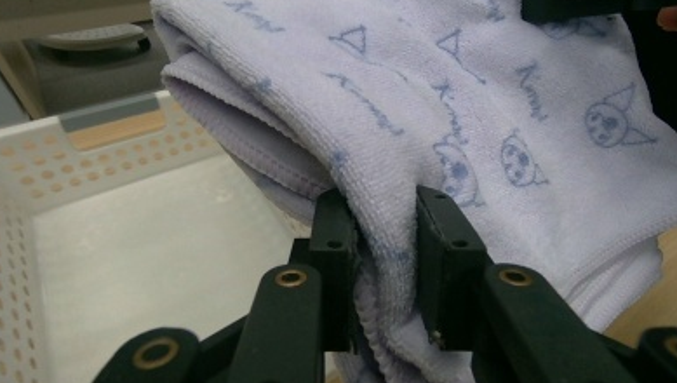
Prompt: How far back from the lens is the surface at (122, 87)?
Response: Approx. 151.2 centimetres

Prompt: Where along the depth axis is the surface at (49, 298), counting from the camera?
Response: Approx. 29.2 centimetres

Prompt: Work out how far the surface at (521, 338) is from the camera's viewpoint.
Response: Approx. 5.5 centimetres

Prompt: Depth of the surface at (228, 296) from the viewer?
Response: Approx. 30.1 centimetres

